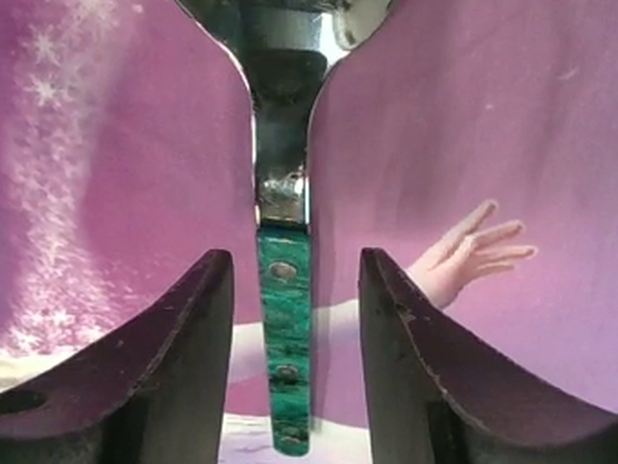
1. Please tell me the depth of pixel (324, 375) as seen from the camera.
210 mm.
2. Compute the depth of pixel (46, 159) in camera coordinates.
158 mm.
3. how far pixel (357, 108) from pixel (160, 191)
52 mm.
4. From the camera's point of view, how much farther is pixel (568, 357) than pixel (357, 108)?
50 mm.
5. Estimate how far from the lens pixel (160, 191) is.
160 mm.
